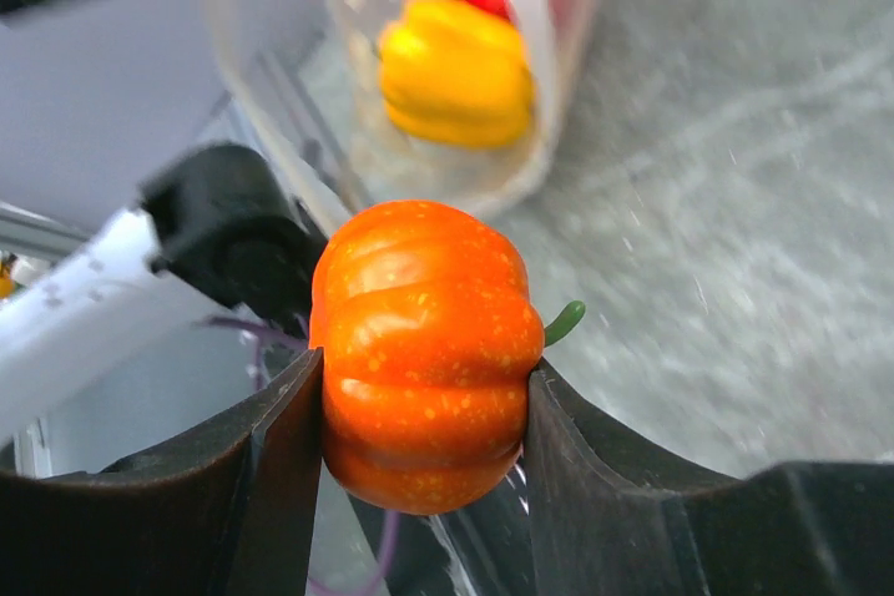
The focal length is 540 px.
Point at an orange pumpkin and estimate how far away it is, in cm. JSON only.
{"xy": [424, 348], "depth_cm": 11.4}
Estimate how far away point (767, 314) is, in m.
0.256
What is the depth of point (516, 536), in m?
0.297
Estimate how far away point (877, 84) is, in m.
0.251
